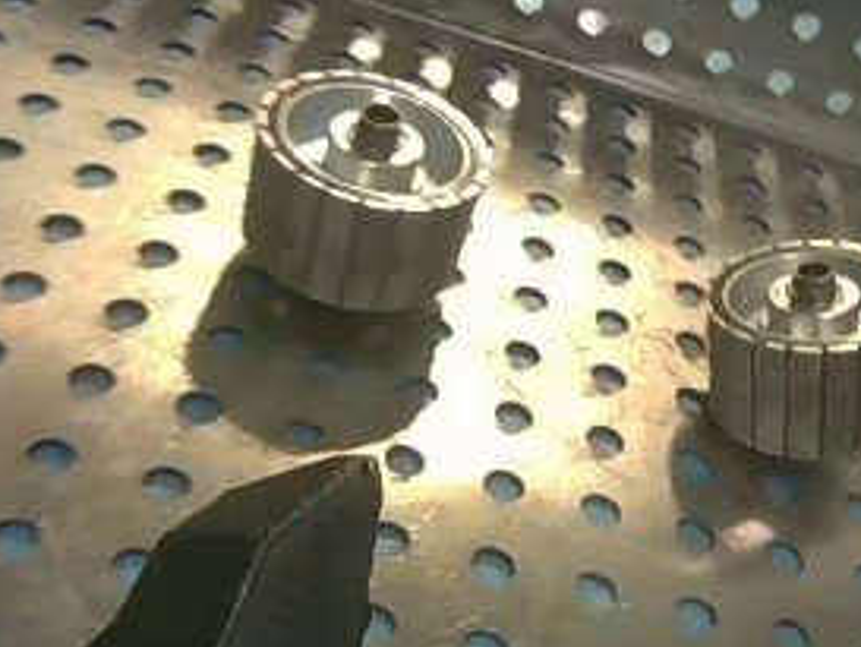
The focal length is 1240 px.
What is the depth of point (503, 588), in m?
0.170
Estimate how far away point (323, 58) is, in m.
0.248
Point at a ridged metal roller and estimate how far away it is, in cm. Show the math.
Pixel: (367, 168)
Edges: (253, 176), (474, 208)
Apparent span = √((474 - 253)² + (208 - 176)²) = 223 px
True span ≈ 3.4 cm
Distance from the camera = focal length · true span / apparent span = 1240 · 3.4 / 223 = 18.9 cm
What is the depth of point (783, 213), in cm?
26.3
